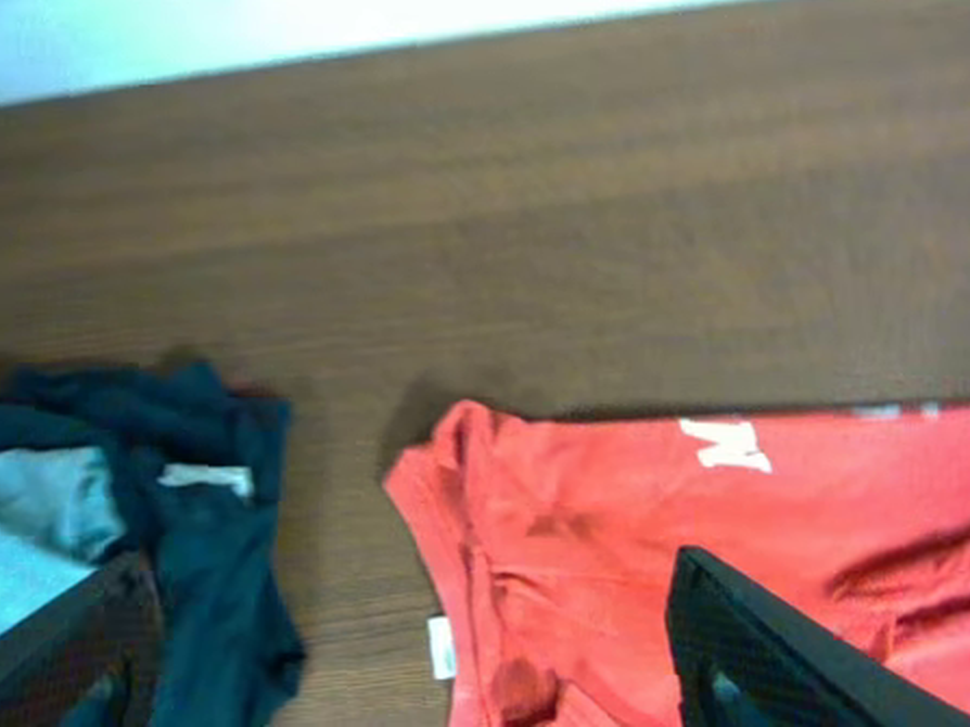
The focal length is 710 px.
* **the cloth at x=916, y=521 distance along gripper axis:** 24.5 centimetres.
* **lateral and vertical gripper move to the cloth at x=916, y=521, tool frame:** Right by 28.8 centimetres, down by 20.1 centimetres.
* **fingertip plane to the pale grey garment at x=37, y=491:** 24.1 centimetres.
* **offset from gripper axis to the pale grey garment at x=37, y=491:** Left by 21.2 centimetres, down by 17.6 centimetres.
